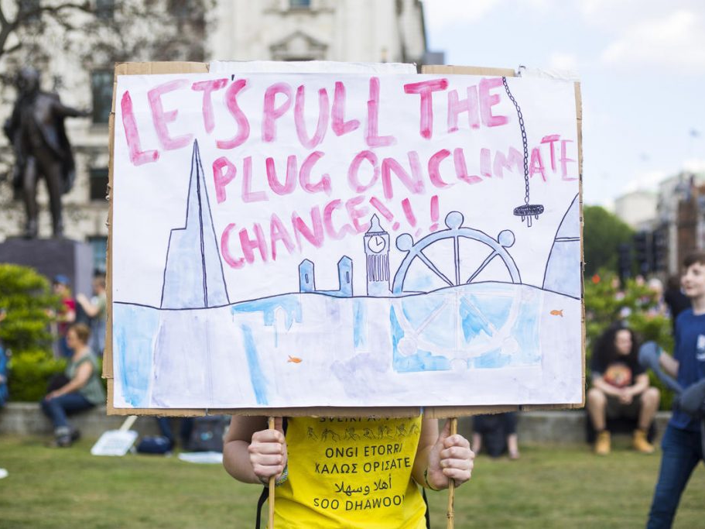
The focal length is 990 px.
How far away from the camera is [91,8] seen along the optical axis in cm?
1971

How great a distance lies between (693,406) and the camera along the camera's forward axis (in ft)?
17.2

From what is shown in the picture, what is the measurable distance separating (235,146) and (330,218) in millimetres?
349

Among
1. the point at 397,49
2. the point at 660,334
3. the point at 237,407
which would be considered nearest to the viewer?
the point at 237,407

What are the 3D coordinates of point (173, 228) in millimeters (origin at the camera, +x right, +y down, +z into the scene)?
(-519, -106, 2886)

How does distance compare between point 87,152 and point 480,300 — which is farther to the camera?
point 87,152

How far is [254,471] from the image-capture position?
2.72 m

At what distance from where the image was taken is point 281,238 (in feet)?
9.57

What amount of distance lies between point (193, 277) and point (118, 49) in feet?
68.1

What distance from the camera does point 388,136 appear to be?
294 cm

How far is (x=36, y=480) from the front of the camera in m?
8.49

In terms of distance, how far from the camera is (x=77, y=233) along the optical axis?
35.3m

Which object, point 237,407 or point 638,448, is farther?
point 638,448

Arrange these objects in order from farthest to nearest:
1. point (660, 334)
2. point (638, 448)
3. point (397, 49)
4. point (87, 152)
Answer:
point (397, 49) → point (87, 152) → point (660, 334) → point (638, 448)

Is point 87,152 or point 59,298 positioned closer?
point 59,298

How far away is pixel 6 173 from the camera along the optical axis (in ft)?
71.6

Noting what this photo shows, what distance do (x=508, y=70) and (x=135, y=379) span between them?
1.44 meters

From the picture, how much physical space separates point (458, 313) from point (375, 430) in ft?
1.40

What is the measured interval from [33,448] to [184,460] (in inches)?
66.0

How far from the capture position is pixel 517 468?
9.48 meters

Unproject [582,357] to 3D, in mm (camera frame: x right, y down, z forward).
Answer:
(697, 282, 2995)

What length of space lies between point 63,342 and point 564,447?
655 cm

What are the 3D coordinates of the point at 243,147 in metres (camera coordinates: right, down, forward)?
(-0.32, -0.34, 2.92)
